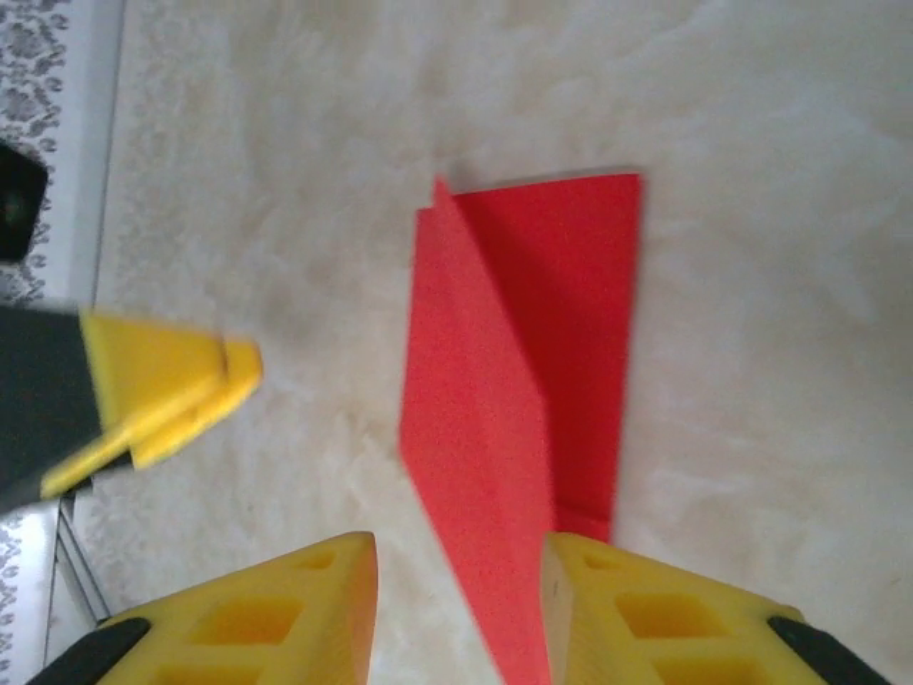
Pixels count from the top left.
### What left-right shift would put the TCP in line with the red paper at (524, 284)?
2.2 cm right

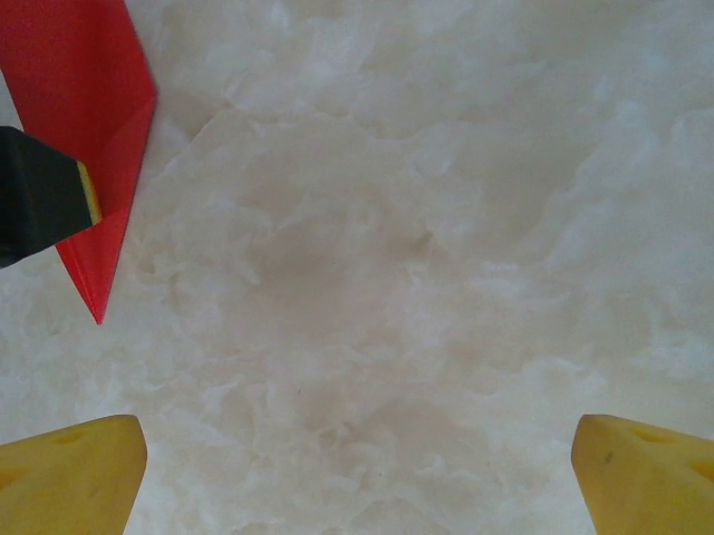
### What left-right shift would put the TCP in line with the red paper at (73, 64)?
17.4 cm left

